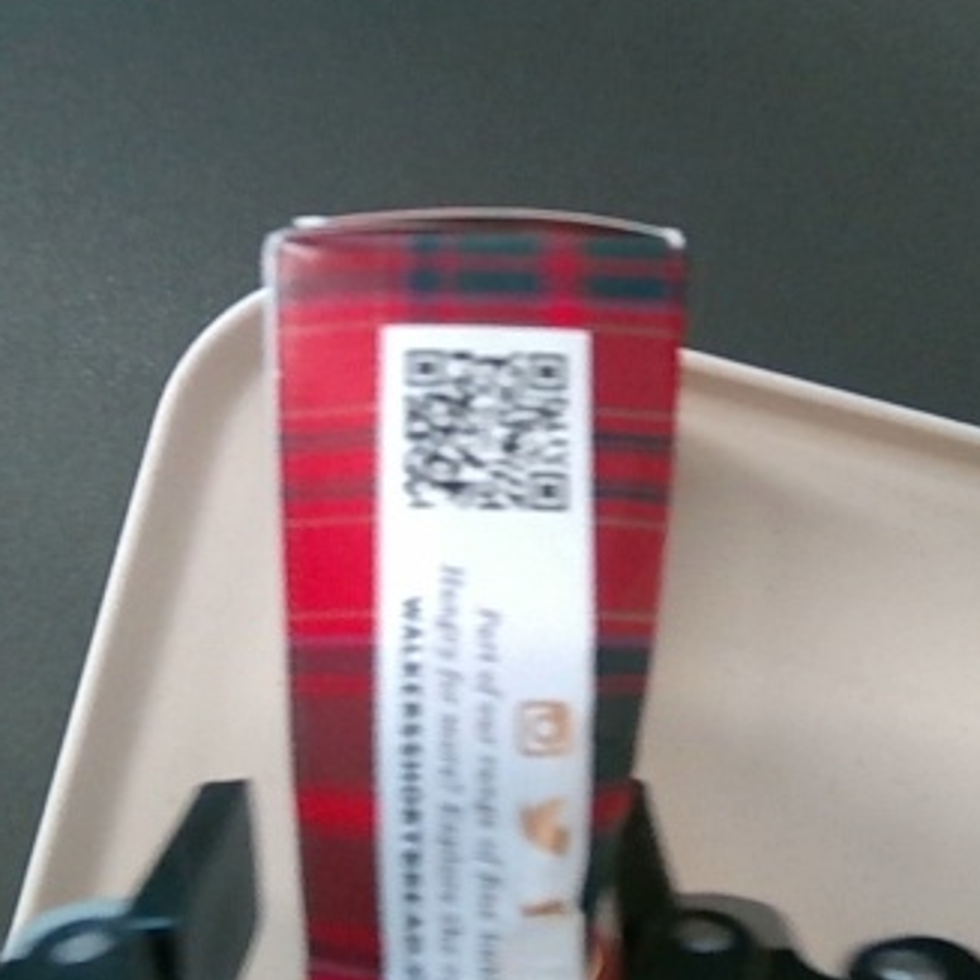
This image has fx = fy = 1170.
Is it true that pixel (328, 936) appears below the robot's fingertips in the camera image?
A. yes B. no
A. yes

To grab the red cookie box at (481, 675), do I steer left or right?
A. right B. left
A. right

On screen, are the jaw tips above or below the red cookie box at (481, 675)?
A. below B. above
A. below

